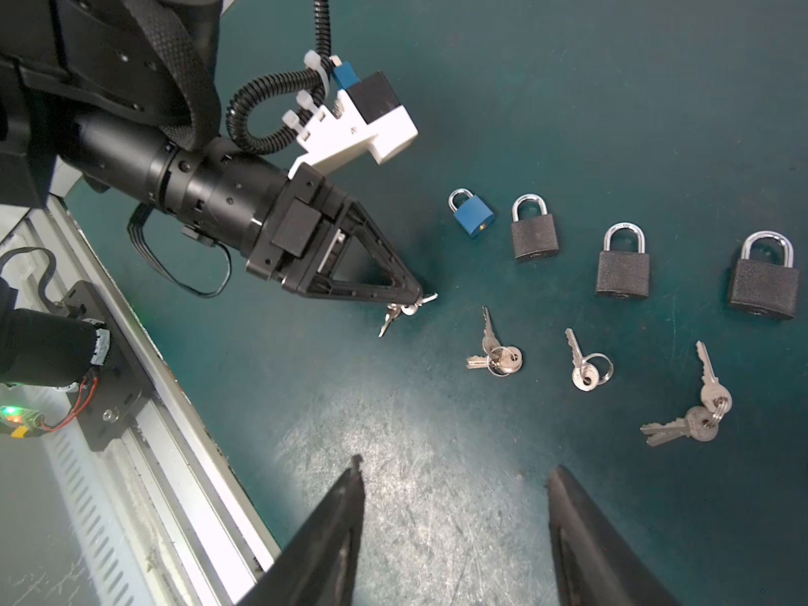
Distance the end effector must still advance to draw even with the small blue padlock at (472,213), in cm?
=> 20.9 centimeters.
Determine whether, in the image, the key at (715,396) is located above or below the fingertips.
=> Above.
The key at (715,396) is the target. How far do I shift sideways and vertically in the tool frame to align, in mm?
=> Right: 154 millimeters, down: 54 millimeters.
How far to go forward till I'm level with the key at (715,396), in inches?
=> 3.5 inches.
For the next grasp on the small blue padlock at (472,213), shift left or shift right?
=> Right.
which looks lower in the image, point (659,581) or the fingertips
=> Point (659,581).
